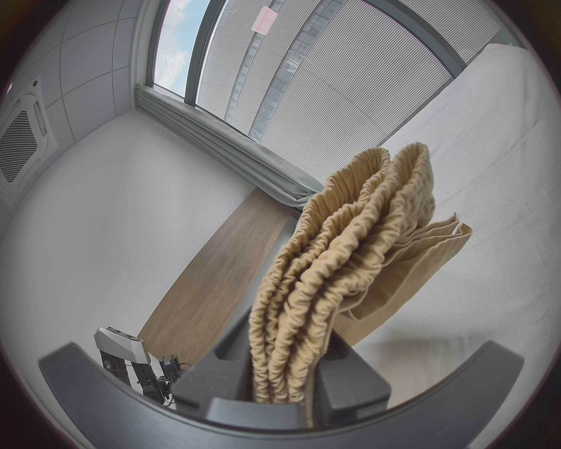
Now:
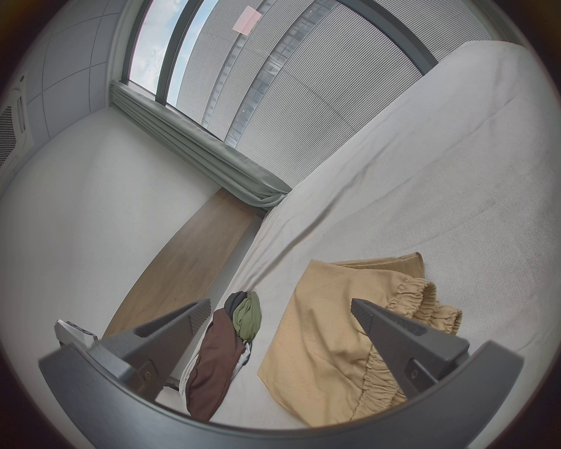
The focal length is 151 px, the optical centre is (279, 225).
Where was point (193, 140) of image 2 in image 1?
[227, 141]
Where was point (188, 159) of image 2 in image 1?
[222, 160]
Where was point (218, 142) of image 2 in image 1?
[252, 143]
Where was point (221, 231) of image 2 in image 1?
[258, 230]
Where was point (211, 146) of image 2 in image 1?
[246, 147]
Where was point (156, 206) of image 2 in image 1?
[193, 206]
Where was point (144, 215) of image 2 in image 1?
[182, 216]
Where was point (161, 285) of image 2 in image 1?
[202, 283]
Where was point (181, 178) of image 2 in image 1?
[216, 178]
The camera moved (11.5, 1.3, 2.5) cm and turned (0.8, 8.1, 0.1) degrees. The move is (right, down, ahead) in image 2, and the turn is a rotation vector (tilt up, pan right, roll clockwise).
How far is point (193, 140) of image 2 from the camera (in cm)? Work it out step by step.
Match in image 1: (227, 141)
Lens distortion: too large to triangulate
Estimated depth: about 102.7 cm
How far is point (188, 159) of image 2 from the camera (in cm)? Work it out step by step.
Match in image 1: (222, 160)
Lens distortion: too large to triangulate
Estimated depth: about 113.1 cm
